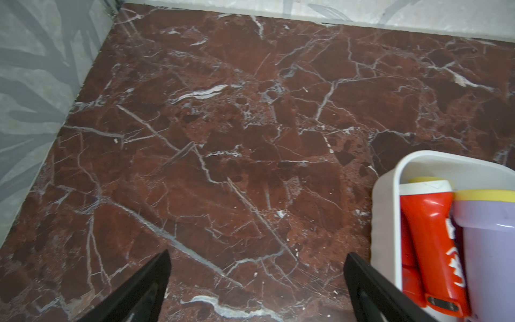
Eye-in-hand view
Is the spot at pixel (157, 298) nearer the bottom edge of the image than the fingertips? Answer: Yes.
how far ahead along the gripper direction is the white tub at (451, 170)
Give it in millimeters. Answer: That'd be 136 mm.
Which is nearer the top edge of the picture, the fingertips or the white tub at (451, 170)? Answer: The white tub at (451, 170) is closer to the top edge than the fingertips.
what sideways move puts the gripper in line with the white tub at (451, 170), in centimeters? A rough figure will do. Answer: About 25 cm right, I think.
